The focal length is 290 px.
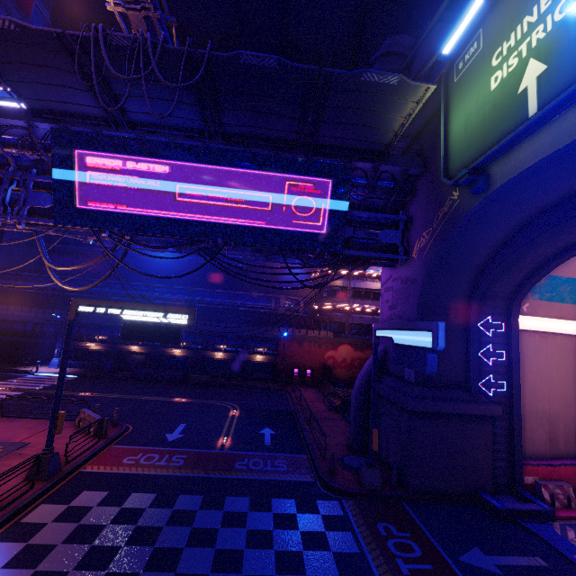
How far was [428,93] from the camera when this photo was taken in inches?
418

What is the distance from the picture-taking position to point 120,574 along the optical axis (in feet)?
25.3

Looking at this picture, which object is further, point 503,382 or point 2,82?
point 503,382

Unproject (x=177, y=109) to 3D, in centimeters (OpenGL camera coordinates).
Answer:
(-478, 774, -1248)

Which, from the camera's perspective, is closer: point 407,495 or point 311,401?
point 407,495

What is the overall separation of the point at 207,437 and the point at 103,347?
24.5 meters

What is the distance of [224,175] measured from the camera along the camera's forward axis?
1387 cm

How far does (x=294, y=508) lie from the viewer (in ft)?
36.5

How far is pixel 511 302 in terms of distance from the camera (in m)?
14.3

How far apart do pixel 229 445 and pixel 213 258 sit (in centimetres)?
1061

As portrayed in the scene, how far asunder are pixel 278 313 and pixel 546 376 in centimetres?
2709

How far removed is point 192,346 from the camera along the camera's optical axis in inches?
1409

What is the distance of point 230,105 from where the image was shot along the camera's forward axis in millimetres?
12062

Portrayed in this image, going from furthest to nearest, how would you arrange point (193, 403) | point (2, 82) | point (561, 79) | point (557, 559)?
point (193, 403), point (557, 559), point (2, 82), point (561, 79)

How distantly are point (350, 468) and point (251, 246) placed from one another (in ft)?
40.5

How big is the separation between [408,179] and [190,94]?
11.4 metres

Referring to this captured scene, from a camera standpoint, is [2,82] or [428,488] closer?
[2,82]

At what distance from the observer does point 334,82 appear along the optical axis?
10.5 m

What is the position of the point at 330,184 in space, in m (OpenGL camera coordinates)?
(2.11, 5.08, -14.20)

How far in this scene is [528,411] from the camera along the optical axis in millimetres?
14633

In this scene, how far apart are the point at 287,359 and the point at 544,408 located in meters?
25.1

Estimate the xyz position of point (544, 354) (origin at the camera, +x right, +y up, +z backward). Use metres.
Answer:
(13.54, -3.50, -15.23)

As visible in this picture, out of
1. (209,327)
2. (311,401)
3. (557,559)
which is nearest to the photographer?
(557,559)
